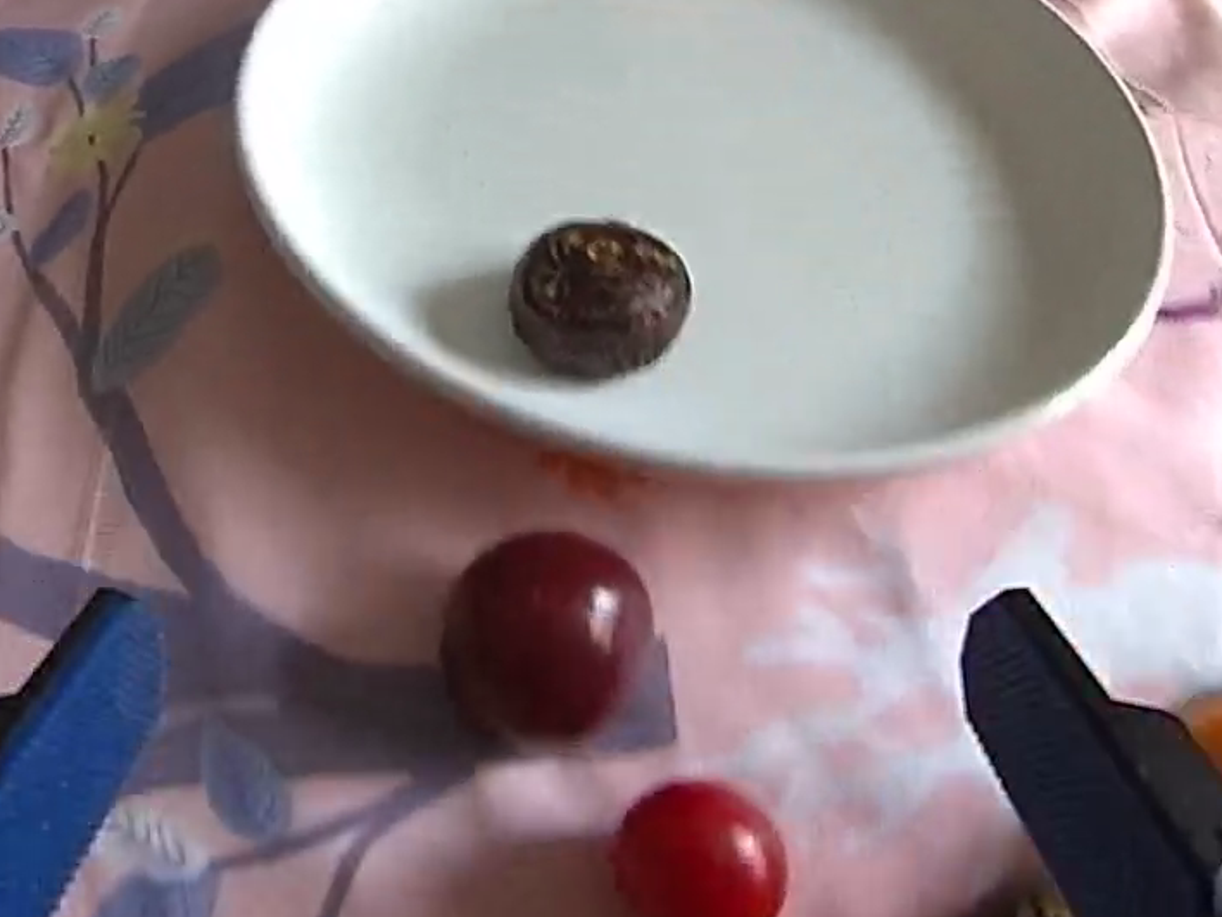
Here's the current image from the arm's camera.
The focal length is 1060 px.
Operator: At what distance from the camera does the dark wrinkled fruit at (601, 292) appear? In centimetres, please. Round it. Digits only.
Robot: 23
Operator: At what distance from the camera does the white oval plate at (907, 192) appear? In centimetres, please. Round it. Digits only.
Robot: 30
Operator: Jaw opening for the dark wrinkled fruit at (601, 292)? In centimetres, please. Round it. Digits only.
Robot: 4
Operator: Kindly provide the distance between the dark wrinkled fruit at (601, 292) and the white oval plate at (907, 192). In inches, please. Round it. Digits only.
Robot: 5
